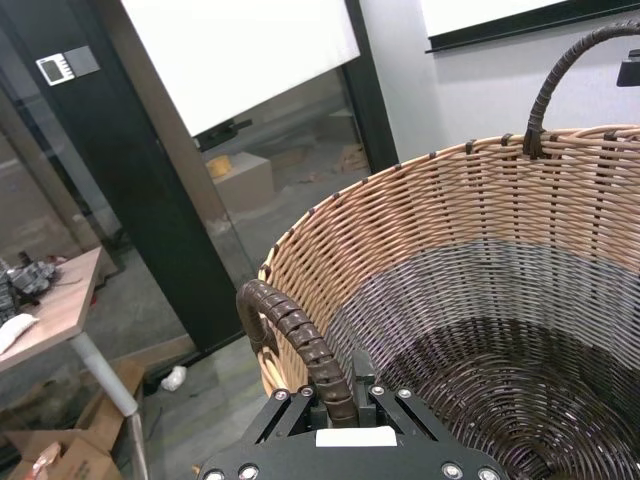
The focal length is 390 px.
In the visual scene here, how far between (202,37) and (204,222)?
0.756m

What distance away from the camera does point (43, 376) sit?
6.125 ft

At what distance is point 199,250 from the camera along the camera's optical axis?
1789mm

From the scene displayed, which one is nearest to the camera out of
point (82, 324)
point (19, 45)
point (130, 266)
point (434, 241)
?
point (434, 241)

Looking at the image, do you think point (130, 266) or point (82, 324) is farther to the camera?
point (130, 266)

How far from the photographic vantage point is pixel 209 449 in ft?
4.815

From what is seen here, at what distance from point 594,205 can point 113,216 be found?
5.726 ft

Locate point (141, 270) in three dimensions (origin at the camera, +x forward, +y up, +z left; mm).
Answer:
(1797, -121, 799)

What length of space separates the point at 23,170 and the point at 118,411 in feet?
3.270

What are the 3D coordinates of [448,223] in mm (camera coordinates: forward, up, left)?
(466, 24, -158)

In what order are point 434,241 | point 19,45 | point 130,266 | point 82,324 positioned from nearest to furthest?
point 434,241, point 82,324, point 19,45, point 130,266

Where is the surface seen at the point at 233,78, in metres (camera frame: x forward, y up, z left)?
(1.557, 0.660, 0.326)

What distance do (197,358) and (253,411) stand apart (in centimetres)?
51.5

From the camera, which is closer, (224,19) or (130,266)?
(224,19)

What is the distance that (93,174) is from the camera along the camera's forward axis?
5.097ft

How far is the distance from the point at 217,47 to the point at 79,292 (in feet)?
3.323

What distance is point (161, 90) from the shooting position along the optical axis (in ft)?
5.056

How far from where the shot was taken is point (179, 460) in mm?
1471

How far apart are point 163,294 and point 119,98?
0.882 meters

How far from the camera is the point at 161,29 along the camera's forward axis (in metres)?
1.416

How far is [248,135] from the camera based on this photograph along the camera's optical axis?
176.1 centimetres

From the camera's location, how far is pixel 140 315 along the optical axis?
186.4 centimetres
